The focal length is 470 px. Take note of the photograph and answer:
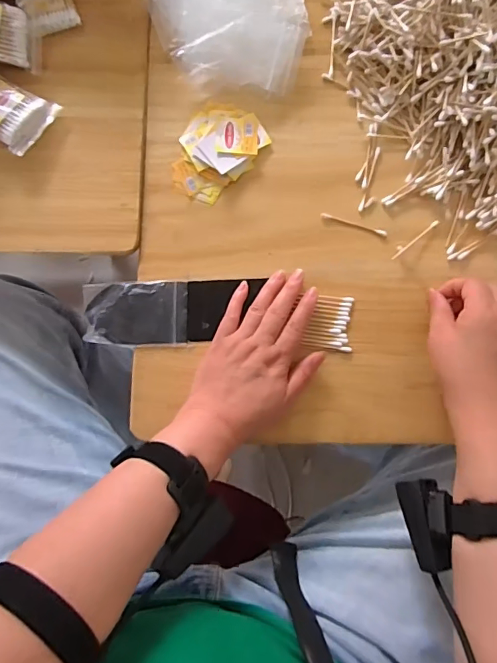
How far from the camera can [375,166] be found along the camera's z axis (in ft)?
1.565

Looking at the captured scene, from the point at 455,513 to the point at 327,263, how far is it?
0.799ft

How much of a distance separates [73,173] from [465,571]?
49.6cm

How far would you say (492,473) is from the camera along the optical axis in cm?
37.9

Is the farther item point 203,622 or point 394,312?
point 394,312

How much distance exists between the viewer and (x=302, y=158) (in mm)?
478

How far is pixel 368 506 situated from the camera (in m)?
0.529

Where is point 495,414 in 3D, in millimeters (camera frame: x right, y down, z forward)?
(201, 65, 393)

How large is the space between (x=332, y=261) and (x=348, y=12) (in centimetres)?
26.9

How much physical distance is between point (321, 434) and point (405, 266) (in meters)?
0.189

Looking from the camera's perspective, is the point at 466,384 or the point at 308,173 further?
the point at 308,173

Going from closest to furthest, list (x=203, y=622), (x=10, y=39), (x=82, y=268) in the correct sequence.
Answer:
1. (x=203, y=622)
2. (x=10, y=39)
3. (x=82, y=268)

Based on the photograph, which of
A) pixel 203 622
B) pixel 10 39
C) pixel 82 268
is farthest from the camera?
pixel 82 268

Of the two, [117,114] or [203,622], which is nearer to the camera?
[203,622]

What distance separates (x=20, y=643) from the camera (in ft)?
0.910

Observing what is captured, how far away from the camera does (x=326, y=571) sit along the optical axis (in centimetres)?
47.6

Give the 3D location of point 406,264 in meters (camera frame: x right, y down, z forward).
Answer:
(0.162, -0.071, 0.477)

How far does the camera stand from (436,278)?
47.9 centimetres

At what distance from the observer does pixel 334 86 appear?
0.478m

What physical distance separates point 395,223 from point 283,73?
0.640 feet

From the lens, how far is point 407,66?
17.86 inches

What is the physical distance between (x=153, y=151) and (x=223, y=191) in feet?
0.277

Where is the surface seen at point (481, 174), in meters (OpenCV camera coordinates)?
(0.242, -0.163, 0.471)
